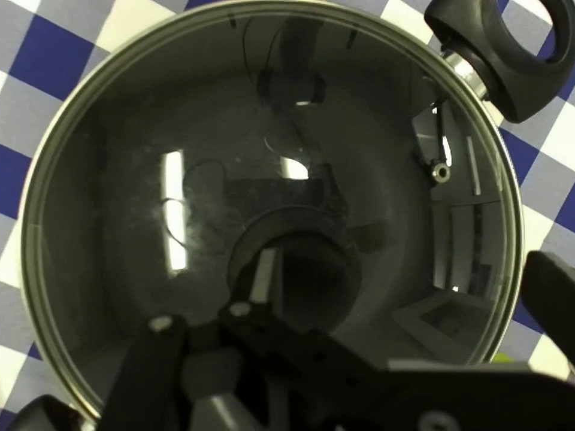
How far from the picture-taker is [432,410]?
0.074 m

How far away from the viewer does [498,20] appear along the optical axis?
0.704ft

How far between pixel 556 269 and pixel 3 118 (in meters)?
0.336

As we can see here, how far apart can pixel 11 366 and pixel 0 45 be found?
8.79 inches

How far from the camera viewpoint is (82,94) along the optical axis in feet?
0.668

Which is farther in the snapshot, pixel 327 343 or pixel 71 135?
pixel 71 135

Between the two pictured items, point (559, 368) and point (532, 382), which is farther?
point (559, 368)

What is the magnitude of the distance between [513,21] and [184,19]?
0.257m

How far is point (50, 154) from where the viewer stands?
0.682ft

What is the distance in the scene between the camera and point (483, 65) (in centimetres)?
22.1

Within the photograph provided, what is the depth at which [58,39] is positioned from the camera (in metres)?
0.304

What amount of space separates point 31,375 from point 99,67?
0.810 ft

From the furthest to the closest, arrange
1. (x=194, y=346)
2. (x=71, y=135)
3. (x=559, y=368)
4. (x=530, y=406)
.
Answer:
1. (x=559, y=368)
2. (x=71, y=135)
3. (x=194, y=346)
4. (x=530, y=406)

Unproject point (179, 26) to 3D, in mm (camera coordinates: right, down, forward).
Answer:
(-48, -86, 203)

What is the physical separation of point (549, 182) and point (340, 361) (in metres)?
0.327

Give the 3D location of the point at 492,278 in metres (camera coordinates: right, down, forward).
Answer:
(0.110, 0.034, 0.230)

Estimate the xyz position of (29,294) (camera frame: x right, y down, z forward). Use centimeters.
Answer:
(-12.2, 3.8, 21.7)

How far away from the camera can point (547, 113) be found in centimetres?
33.4

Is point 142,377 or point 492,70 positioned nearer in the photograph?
point 142,377

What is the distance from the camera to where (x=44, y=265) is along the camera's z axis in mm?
222

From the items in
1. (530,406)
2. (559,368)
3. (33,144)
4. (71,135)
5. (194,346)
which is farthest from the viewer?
(559,368)

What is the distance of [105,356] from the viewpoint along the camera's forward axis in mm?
244

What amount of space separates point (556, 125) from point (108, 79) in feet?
1.057
